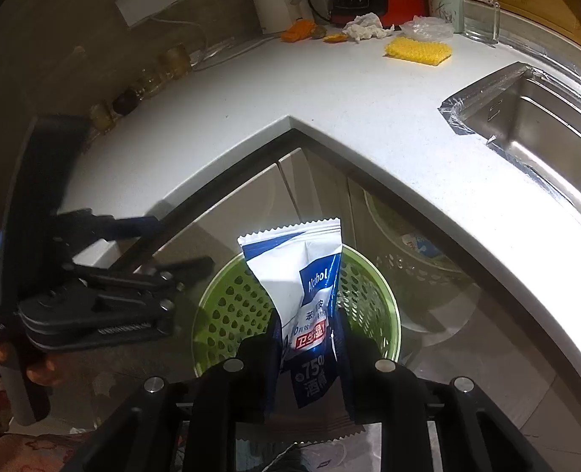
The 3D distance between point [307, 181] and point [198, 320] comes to 24.3 cm.
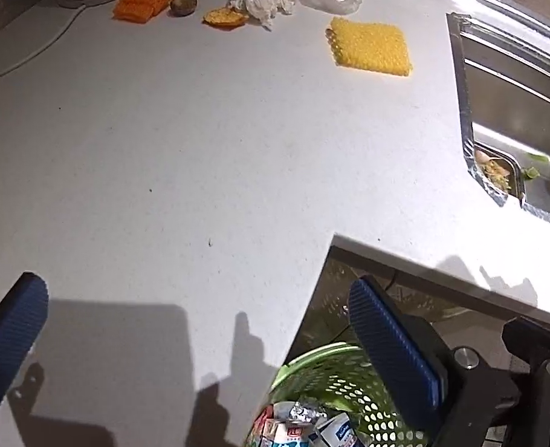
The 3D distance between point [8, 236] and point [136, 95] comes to 18.8 cm.
